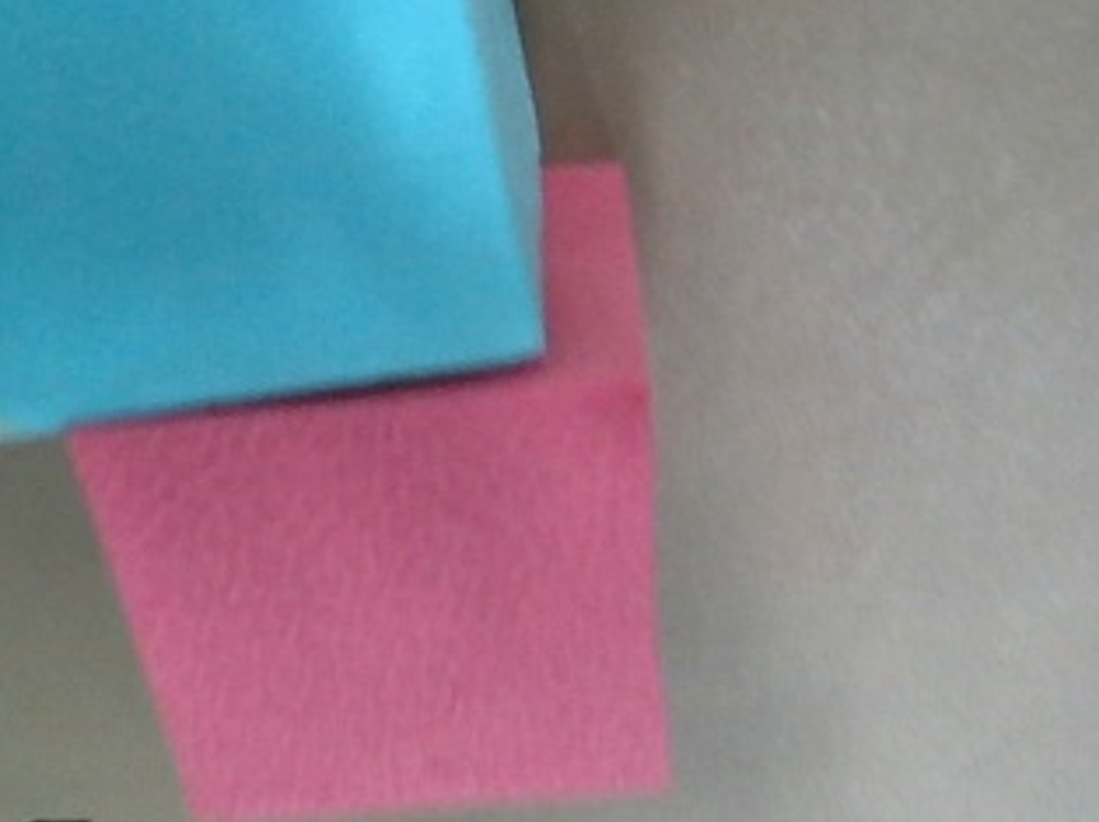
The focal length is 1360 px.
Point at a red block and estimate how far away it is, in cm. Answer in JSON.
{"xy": [407, 582], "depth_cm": 14.6}
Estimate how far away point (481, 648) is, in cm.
15.1
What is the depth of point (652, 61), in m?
0.175
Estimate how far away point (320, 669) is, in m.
0.151
